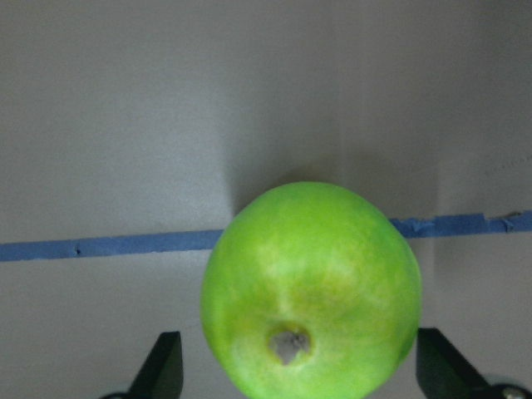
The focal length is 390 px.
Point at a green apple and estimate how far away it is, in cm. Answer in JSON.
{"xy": [311, 290], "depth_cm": 11.9}
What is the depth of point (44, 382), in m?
0.21
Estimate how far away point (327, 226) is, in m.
0.12
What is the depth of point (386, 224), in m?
0.14
